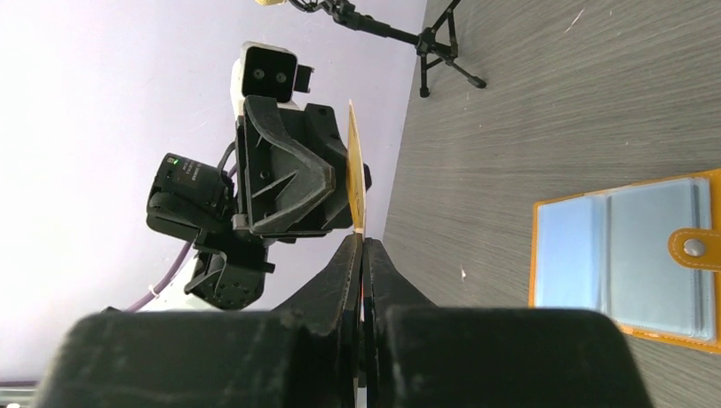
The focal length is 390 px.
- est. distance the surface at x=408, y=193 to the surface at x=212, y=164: 37.3 cm.
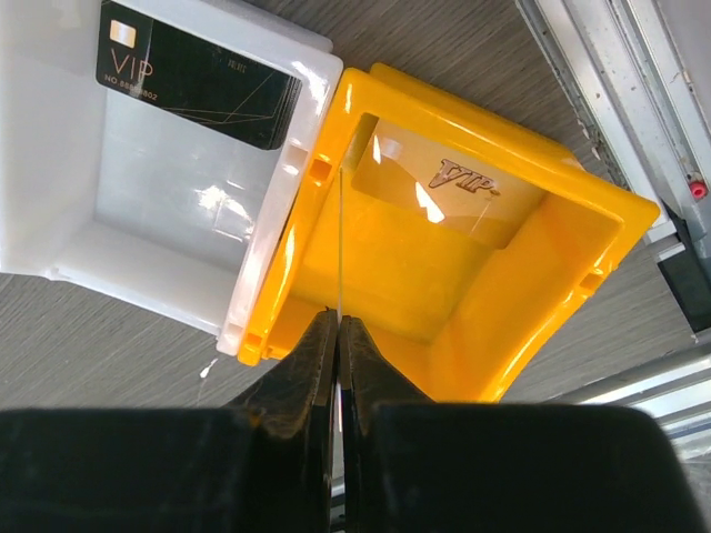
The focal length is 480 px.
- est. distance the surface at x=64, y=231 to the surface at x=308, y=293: 13.9 cm.
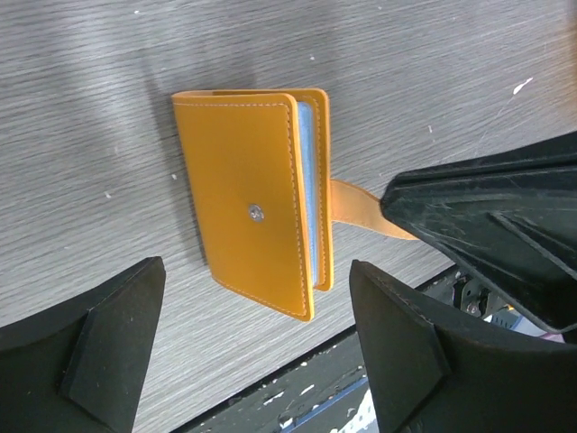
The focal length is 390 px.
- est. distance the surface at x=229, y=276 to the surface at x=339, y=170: 10.5 cm.
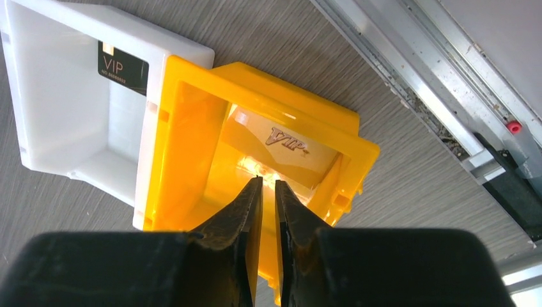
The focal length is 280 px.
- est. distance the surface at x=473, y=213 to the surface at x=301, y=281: 21.5 cm.
